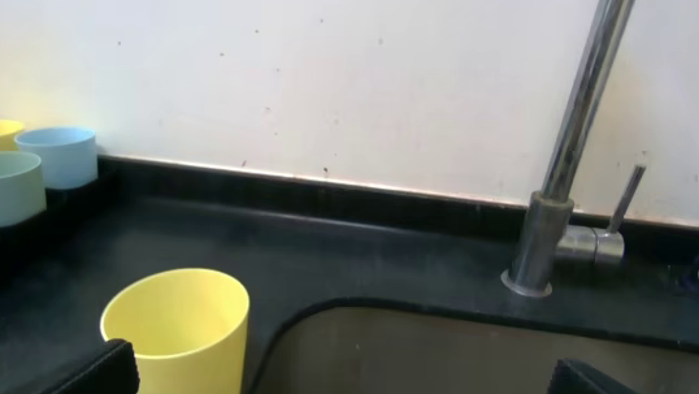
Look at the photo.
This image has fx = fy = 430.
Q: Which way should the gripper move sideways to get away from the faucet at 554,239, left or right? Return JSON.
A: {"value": "left"}
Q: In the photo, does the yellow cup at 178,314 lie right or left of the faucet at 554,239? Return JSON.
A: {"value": "left"}
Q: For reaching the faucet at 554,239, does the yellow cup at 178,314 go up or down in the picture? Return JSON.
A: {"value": "up"}
